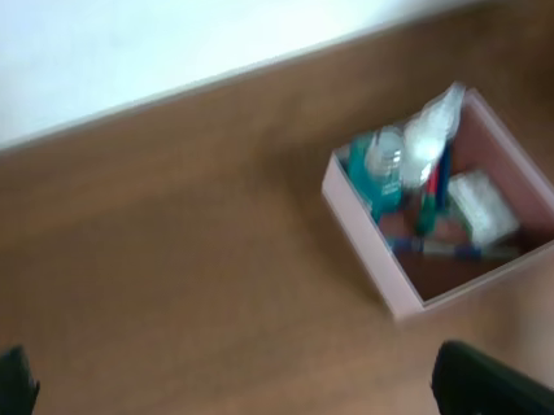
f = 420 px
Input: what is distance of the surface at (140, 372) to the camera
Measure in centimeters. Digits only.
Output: 48.9
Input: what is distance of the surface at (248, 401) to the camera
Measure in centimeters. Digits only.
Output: 48.2
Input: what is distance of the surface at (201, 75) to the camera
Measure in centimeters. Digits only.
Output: 62.6
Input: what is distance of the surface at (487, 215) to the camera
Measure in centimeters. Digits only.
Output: 53.8
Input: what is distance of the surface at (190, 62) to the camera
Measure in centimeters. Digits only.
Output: 59.2
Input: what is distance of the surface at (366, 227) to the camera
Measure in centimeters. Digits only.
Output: 48.3
